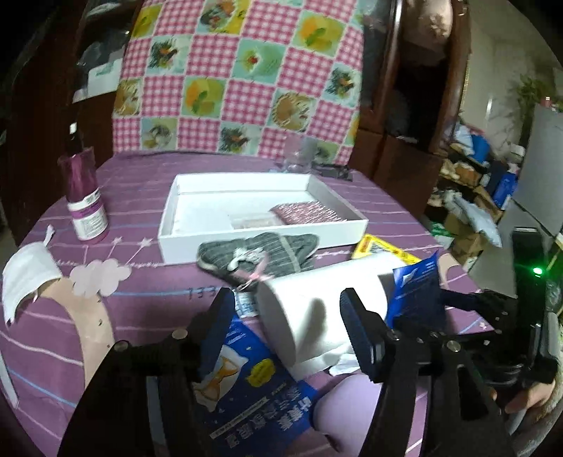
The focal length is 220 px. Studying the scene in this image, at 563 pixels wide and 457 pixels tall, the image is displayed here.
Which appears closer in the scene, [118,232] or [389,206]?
[118,232]

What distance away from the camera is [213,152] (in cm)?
58.8

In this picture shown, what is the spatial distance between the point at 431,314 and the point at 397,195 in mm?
775

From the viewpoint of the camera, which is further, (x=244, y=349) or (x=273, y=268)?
(x=273, y=268)

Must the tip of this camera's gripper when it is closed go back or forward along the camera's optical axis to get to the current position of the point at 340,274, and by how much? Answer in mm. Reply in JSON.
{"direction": "forward", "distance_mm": 41}

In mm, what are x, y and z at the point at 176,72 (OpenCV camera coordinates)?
(-293, -434, 394)

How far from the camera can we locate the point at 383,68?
504 mm

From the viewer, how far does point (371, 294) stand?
6.32 inches

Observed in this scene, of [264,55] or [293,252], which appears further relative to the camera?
[264,55]

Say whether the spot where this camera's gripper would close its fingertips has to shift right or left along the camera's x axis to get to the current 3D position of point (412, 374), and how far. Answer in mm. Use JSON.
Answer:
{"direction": "right", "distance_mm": 41}

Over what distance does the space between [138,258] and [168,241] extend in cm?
6.4

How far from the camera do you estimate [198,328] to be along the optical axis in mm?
77

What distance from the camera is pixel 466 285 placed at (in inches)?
10.91

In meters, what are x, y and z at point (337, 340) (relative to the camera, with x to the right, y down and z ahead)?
(0.038, 0.078, 0.144)

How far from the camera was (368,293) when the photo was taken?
0.161 meters

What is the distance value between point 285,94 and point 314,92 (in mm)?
79

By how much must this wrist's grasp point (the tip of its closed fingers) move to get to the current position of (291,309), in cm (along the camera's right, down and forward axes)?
(0.4, 1.4, 0.7)

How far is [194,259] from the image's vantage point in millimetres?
230

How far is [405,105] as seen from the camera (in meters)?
0.573

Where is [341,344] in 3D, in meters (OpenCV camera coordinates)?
(0.044, 0.086, 0.152)

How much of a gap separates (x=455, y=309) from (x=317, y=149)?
1.894ft

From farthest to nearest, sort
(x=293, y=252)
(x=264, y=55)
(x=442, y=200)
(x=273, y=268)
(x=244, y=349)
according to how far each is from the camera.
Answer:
(x=442, y=200) > (x=264, y=55) > (x=293, y=252) > (x=273, y=268) > (x=244, y=349)

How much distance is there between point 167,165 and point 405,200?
0.908 meters

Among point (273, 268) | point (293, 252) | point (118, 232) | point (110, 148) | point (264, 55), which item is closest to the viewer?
point (273, 268)

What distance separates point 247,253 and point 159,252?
13.0 centimetres

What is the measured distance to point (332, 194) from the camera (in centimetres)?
36.9

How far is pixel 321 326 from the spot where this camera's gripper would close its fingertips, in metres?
0.037
